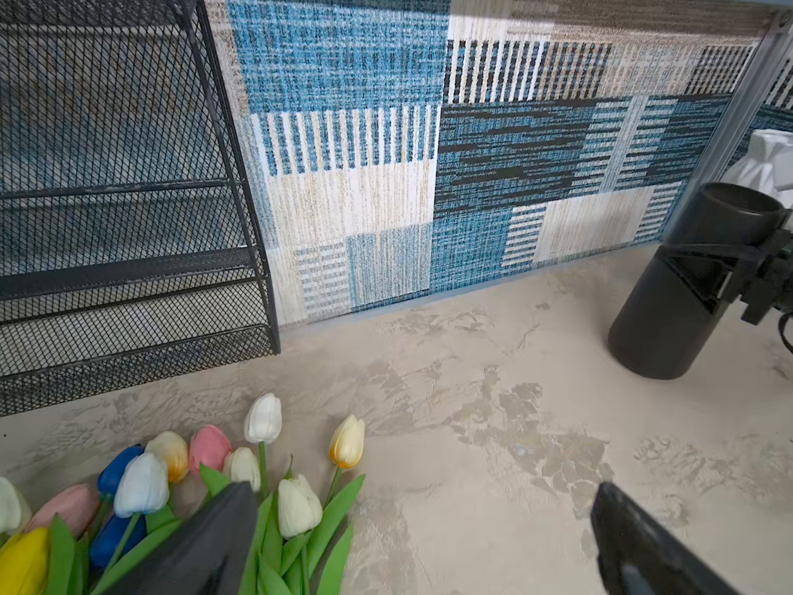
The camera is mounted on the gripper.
If the yellow tulip at pixel (14,578) were turned to face toward the white tulip at pixel (299,504), which way would it face in the image, right or left?
=> Right.
Which way should I push the white tulip at pixel (299,504) to get it closer to the yellow tulip at pixel (14,578): right or left, from the camera's view?
=> Left.
